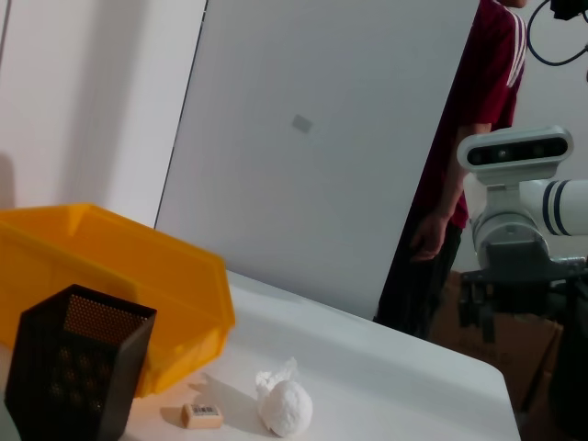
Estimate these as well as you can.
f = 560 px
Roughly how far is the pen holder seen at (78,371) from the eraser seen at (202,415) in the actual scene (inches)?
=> About 5.7 inches.
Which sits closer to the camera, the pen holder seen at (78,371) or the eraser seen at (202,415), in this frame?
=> The pen holder.
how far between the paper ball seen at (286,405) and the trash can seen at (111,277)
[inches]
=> About 7.5 inches.
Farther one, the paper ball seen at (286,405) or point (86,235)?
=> Point (86,235).
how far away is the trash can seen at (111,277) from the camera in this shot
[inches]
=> About 18.0 inches.
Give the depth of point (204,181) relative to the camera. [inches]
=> About 36.9 inches.
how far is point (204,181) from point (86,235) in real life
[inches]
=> About 13.1 inches.
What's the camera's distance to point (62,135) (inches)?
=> About 25.7 inches.
